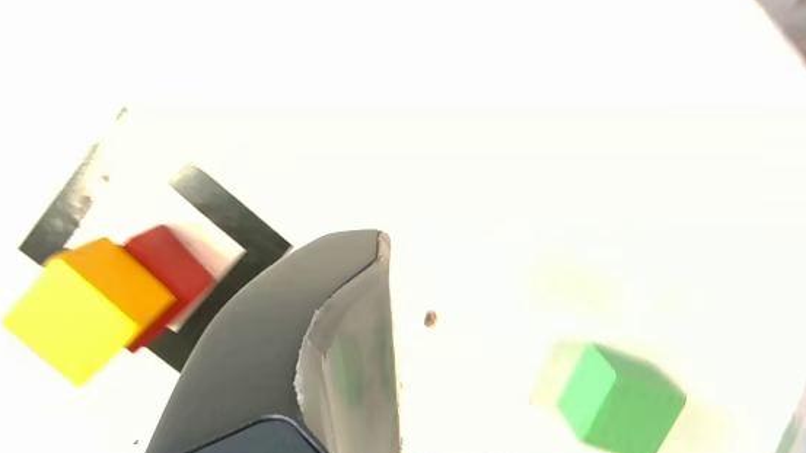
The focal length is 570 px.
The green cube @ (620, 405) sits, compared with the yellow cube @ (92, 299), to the right in the photo.
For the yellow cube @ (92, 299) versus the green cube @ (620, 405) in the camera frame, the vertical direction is up.
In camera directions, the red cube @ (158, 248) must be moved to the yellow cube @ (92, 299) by 0.006 meters left, 0.023 meters down and 0.049 meters back.
